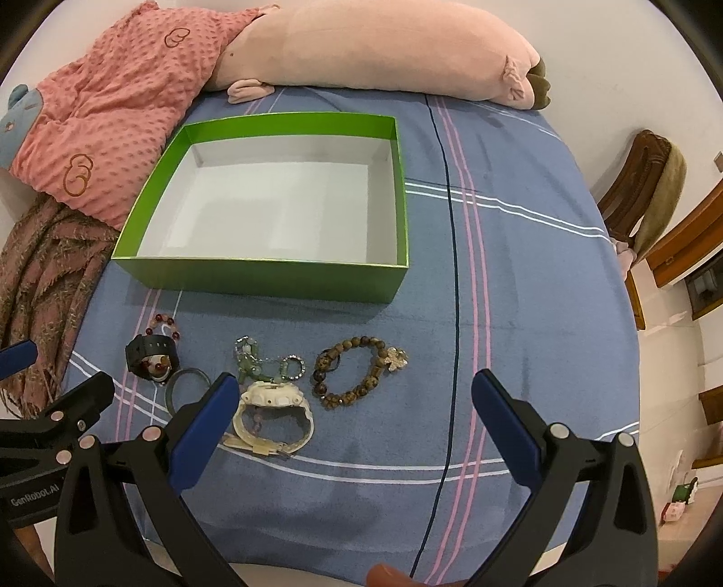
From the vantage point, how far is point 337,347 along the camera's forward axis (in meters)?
0.241

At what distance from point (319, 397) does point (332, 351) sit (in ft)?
0.138

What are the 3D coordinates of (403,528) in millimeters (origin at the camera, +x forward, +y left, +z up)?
(183, -42, -212)

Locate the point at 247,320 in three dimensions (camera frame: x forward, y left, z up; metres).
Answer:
(0.252, 0.105, -0.024)

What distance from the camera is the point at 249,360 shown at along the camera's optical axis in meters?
0.233

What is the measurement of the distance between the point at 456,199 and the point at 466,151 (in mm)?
117

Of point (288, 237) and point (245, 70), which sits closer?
point (288, 237)

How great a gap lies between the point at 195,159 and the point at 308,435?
0.377 metres

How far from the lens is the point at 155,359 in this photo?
21.2 cm

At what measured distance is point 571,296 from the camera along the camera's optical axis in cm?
28.4

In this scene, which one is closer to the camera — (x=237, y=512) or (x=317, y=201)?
(x=237, y=512)

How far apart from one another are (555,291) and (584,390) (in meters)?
0.132

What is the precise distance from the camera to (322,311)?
26.1cm

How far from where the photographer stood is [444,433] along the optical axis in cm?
22.2

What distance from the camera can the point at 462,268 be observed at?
28.8 centimetres

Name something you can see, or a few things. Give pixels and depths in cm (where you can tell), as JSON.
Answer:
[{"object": "white watch", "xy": [275, 417], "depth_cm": 22.0}, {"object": "brown bead bracelet", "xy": [354, 377]}, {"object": "small ring", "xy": [293, 365]}, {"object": "long pink plush pillow", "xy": [370, 49]}]

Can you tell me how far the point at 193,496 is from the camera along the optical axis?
179 millimetres

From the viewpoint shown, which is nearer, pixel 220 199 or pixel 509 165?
pixel 220 199
